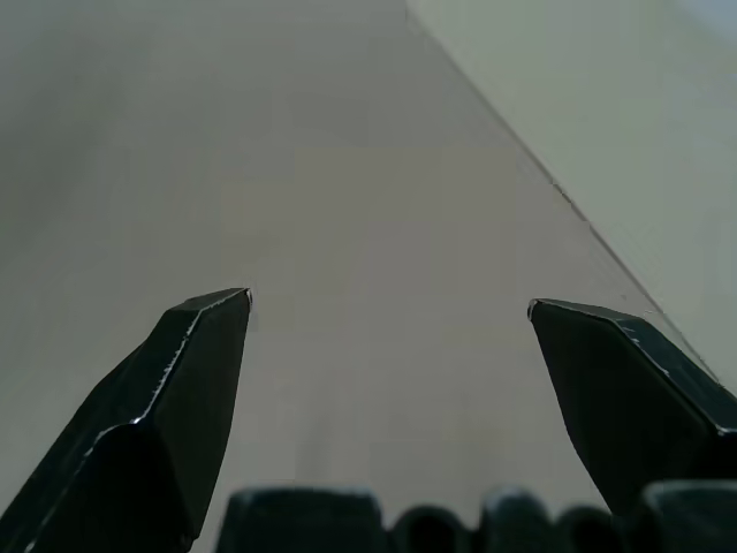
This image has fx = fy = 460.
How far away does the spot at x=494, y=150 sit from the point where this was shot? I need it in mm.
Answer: Its depth is about 339 mm.
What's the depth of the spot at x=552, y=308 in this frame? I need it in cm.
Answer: 9 cm, roughly.
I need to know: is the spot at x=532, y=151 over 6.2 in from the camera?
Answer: Yes
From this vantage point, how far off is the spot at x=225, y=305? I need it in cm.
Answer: Maybe 9 cm.
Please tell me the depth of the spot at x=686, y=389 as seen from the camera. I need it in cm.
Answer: About 6 cm from the camera.
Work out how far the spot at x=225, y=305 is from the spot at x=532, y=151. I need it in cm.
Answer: About 30 cm.
